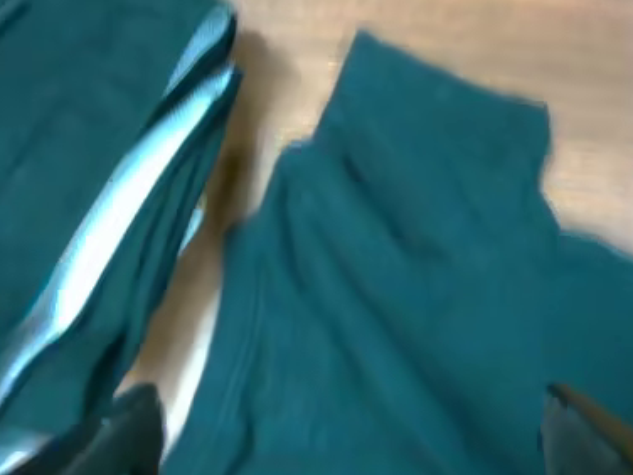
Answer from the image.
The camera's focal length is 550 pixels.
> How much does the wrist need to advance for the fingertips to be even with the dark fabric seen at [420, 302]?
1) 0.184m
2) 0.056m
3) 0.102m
1
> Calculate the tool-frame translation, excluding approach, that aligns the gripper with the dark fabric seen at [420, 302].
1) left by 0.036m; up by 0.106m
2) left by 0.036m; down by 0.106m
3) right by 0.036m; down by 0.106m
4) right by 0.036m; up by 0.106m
3
